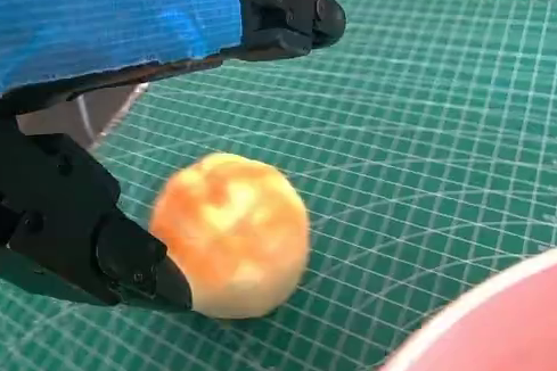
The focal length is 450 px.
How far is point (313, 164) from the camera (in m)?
0.25
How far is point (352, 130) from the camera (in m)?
0.26
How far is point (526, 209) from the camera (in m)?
0.20
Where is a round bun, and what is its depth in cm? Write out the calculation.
Location: (230, 216)
Endpoints: (197, 163), (276, 306)
Span in pixels = √((276 - 197)² + (306 - 163)²) = 163 px
True span ≈ 7.4 cm
Distance from the camera = focal length × true span / span in pixels = 450 × 7.4 / 163 = 20.4 cm
